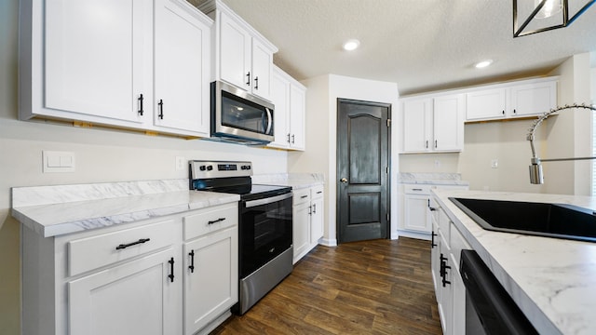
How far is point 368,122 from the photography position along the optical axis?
10.6 feet

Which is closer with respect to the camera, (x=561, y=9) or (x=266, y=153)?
(x=561, y=9)

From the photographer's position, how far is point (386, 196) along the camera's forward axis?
3.31 meters

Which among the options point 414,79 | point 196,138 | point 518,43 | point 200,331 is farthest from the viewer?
point 414,79

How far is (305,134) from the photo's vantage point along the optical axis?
322 centimetres

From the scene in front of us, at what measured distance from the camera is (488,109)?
313 centimetres

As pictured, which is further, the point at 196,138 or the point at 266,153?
the point at 266,153

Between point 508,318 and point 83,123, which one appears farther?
point 83,123

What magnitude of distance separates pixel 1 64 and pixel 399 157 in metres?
4.25

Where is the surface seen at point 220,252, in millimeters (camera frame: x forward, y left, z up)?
(1427, 507, -555)

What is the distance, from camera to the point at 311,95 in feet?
10.5

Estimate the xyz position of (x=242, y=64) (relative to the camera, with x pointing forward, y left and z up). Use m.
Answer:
(1.94, 0.49, 0.91)

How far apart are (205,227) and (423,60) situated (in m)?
3.05

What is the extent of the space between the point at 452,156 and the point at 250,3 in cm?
356

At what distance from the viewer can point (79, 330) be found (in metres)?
0.86

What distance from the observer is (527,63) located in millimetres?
2738

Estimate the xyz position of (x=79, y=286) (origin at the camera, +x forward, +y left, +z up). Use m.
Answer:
(0.86, 0.85, -0.46)

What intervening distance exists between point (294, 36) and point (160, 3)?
1.23 meters

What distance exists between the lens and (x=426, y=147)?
11.3 feet

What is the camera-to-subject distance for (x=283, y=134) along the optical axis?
2.70 m

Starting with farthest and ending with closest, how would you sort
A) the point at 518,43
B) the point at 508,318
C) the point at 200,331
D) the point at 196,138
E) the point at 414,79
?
the point at 414,79 > the point at 518,43 > the point at 196,138 > the point at 200,331 > the point at 508,318

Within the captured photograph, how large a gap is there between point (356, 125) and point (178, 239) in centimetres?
268

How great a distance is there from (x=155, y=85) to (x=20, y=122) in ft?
2.12
